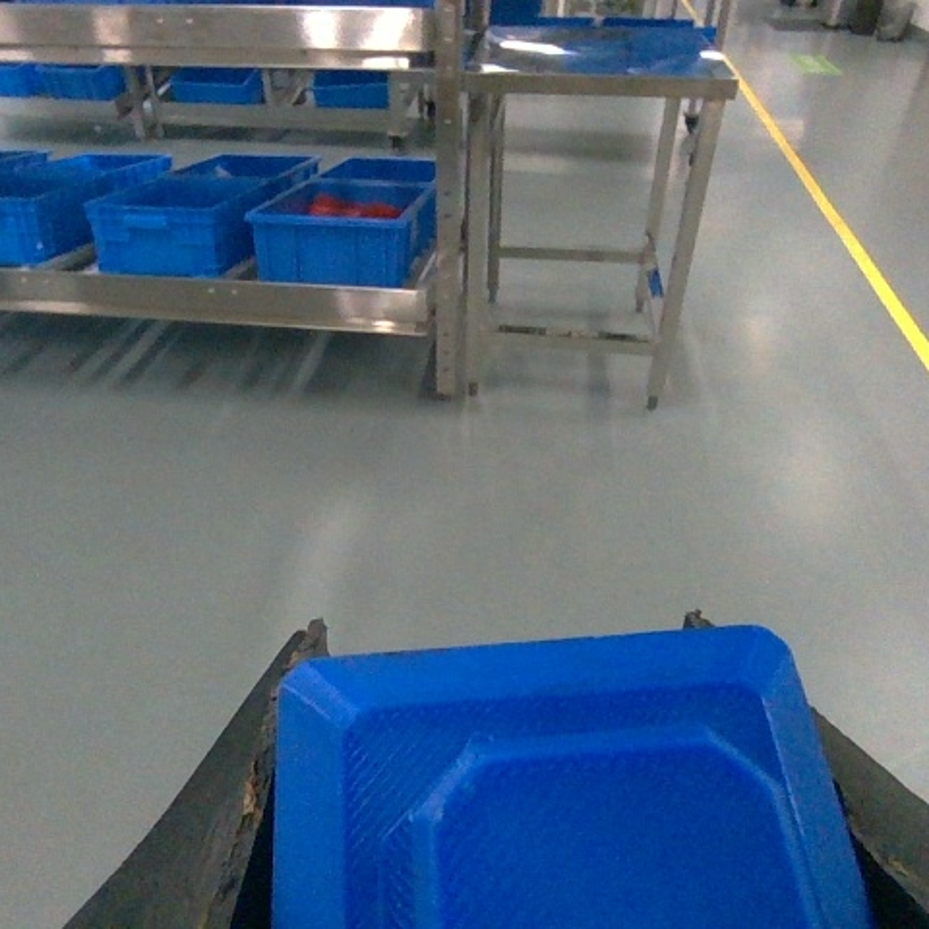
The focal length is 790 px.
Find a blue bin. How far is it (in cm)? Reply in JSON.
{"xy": [624, 779], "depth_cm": 6.2}
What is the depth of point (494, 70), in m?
1.586
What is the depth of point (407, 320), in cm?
175.6
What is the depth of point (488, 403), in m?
2.030
